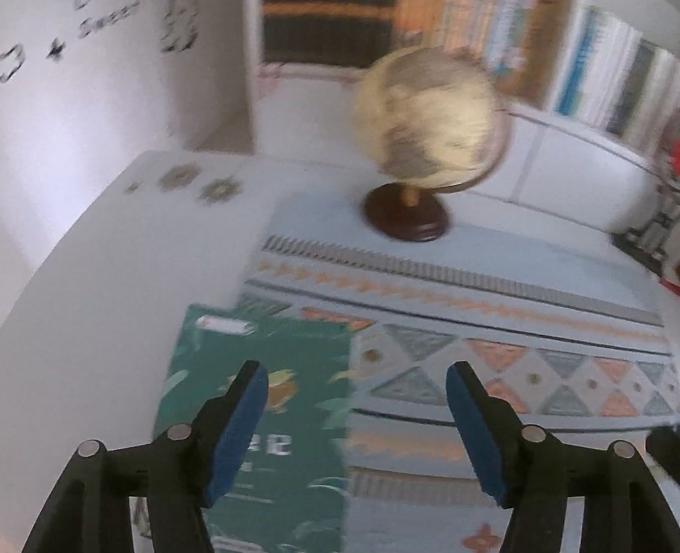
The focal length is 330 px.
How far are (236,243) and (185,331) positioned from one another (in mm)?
196

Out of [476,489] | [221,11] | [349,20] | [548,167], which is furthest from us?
[221,11]

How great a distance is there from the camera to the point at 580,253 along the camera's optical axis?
1.584 ft

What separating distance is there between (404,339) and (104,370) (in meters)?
0.369

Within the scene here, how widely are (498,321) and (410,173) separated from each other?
21.6 cm

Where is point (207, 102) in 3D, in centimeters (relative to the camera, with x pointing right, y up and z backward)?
(-94.8, 122.2, -200.8)

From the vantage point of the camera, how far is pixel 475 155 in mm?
349

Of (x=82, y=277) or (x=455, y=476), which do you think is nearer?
(x=455, y=476)

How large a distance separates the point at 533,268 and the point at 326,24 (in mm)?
496

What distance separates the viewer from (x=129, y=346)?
348 mm

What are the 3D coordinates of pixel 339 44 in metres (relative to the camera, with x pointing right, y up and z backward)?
(-0.005, 0.366, -0.437)

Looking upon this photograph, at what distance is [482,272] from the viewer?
0.441 m

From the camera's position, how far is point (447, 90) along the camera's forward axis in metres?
0.303

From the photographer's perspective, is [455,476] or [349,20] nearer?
[455,476]

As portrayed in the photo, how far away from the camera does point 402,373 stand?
0.347 metres

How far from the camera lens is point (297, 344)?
0.298 metres

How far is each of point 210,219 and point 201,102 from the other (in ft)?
6.432

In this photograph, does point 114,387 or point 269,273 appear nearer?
point 114,387

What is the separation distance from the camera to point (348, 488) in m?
0.268

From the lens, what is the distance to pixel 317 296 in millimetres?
407

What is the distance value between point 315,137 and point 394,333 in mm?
381

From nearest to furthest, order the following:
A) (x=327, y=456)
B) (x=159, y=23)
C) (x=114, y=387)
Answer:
(x=327, y=456)
(x=114, y=387)
(x=159, y=23)

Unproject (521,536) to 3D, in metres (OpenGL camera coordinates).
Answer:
(0.034, -0.050, -0.042)
